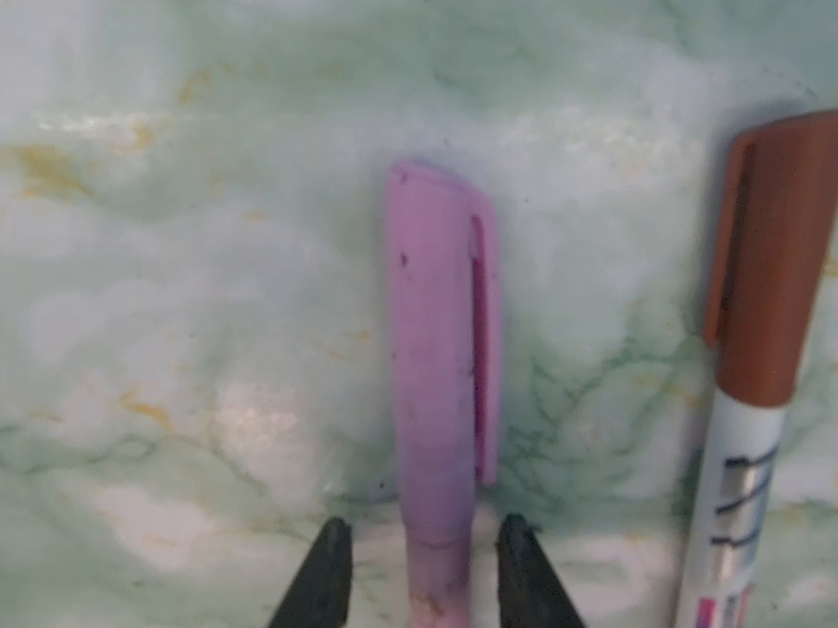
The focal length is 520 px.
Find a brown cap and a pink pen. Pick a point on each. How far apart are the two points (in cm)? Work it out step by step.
Brown cap: at (786, 161), depth ≈ 7.3 cm
Pink pen: at (438, 213), depth ≈ 7.3 cm
Gap across the image ≈ 4.9 cm
Depth gap = 7.3 − 7.3 = 0.0 cm
Distance = √(gap across the image² + depth gap²) = √(4.9² + 0.0²) = 4.9 cm
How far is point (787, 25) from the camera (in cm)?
7.5
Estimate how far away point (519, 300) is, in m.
0.086
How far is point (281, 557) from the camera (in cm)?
10.1
